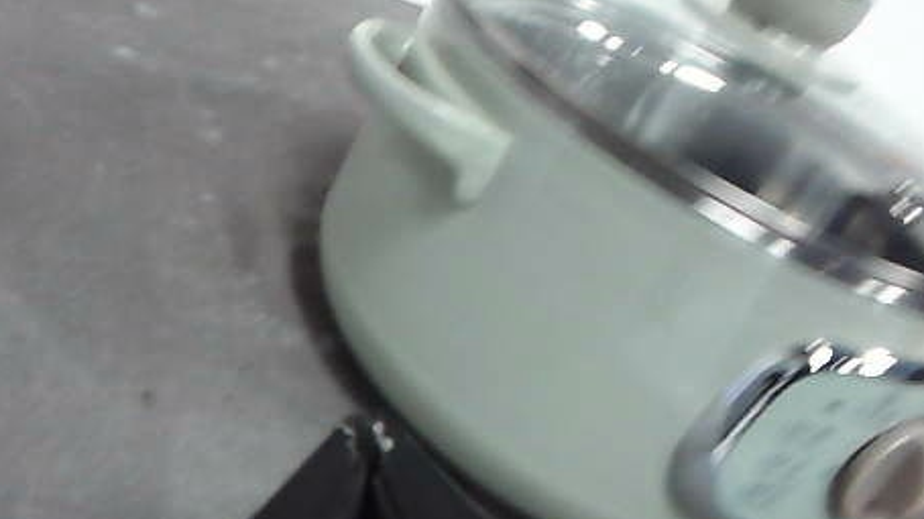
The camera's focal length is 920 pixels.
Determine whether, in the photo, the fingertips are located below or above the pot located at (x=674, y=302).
below
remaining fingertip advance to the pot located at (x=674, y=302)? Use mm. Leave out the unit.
126
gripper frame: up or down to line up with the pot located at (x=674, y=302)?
down
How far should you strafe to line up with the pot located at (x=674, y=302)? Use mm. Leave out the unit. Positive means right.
+87
